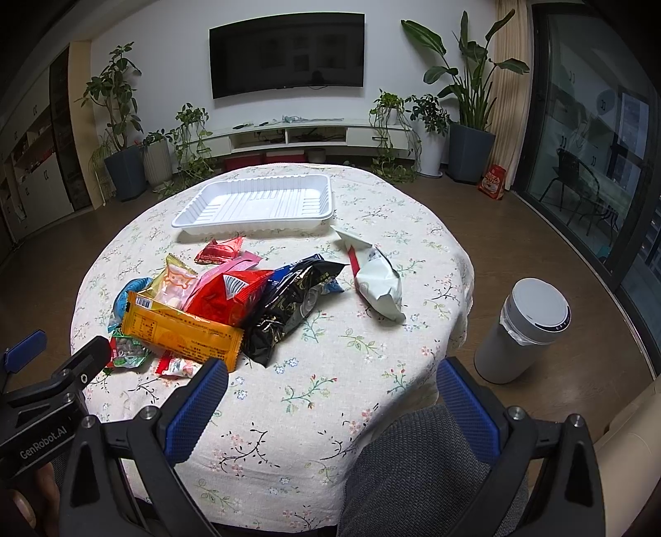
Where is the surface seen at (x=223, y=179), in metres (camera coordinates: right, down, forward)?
(-0.261, -0.258, 0.537)

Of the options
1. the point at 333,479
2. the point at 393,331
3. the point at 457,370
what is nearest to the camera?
the point at 457,370

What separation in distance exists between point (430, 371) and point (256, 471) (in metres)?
0.175

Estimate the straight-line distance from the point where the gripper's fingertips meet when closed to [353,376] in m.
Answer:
0.085

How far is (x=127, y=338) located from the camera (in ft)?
0.667

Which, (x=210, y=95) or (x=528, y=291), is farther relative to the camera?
(x=210, y=95)

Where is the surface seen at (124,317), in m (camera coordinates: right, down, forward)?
(-0.194, 0.030, 0.178)

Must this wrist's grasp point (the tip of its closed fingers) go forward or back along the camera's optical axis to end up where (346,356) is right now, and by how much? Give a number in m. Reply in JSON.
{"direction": "forward", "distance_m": 0.088}

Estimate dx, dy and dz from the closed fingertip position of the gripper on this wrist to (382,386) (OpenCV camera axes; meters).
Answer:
(0.041, 0.047, 0.066)

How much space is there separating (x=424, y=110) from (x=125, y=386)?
2.170 meters

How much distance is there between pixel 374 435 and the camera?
0.605 feet

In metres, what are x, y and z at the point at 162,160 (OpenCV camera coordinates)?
(-1.405, -1.046, 1.581)

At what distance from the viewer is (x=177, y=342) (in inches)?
7.50

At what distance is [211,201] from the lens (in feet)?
1.433

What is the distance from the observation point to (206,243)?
0.340 meters

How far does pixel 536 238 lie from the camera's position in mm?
1264

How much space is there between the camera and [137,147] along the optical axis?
55.63 inches

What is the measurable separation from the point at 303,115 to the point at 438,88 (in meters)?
1.202

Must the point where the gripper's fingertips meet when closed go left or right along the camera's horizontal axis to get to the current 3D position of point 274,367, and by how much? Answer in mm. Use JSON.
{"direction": "left", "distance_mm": 50}

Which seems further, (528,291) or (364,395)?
(528,291)

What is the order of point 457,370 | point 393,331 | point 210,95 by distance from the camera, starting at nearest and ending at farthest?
point 457,370 → point 393,331 → point 210,95

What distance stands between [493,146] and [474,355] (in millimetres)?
2058

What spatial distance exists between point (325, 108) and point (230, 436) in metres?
2.166

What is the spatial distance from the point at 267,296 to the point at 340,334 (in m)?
0.076

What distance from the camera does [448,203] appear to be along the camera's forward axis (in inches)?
58.89

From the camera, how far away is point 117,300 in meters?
0.210
